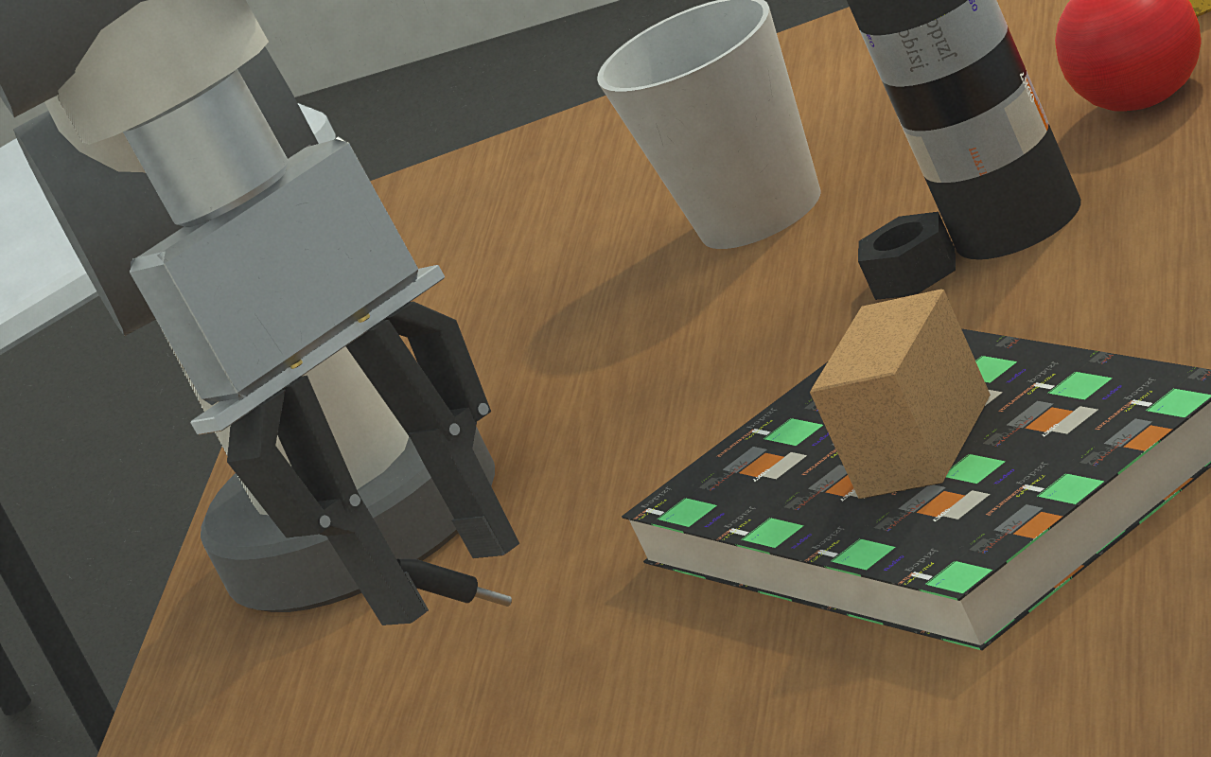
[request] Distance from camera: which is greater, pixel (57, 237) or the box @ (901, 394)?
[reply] pixel (57, 237)
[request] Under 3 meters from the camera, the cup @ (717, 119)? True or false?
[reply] true
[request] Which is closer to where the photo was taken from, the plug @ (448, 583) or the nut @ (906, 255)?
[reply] the plug
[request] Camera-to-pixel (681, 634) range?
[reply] around 1.81 meters
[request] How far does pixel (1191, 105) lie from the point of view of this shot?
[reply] around 2.06 meters
